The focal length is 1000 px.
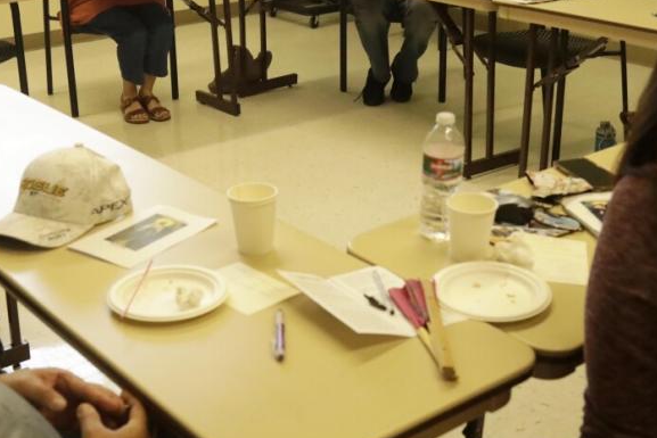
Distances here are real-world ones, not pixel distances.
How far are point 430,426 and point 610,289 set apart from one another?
0.29m

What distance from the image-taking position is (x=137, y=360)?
1354 mm

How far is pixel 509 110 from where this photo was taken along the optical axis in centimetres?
471

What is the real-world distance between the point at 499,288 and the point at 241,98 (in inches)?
141

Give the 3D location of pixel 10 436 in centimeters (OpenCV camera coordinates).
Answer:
(-37, 25, 118)

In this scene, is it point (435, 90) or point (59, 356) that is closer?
point (59, 356)

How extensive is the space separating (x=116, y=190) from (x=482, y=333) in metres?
0.73

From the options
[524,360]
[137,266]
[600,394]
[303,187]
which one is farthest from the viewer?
[303,187]

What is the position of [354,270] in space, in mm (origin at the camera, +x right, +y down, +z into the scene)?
(42, 81, 1586)

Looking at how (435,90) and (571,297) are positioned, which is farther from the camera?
(435,90)

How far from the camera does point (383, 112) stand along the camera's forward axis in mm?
4716

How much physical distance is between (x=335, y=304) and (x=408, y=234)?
0.36 metres

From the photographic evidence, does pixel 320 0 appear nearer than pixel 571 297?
No

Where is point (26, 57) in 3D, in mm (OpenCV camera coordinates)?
(-1797, -964, 5898)

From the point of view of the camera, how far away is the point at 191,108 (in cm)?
485

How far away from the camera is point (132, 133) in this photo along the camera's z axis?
4.48 meters

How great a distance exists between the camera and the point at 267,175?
3.93 meters

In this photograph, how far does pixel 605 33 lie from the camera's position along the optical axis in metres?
3.29

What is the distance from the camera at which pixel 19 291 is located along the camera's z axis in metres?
1.55

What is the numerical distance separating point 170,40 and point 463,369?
3.67 m

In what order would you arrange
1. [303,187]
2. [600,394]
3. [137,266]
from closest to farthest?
[600,394]
[137,266]
[303,187]

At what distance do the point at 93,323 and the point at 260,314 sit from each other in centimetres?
24

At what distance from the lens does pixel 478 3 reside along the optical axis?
3.71m
